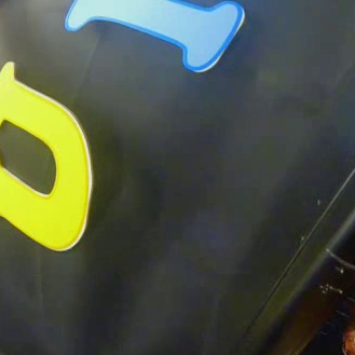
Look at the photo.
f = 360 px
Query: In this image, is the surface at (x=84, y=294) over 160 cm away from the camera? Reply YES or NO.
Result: NO
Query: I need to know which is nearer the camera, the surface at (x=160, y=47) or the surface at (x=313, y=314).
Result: the surface at (x=313, y=314)
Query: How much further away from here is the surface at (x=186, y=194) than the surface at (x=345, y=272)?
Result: 40.7 cm
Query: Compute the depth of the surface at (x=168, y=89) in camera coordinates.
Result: 44.8 cm
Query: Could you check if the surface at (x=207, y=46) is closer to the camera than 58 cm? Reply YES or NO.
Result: YES
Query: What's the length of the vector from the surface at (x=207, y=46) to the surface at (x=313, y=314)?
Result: 41.4 cm
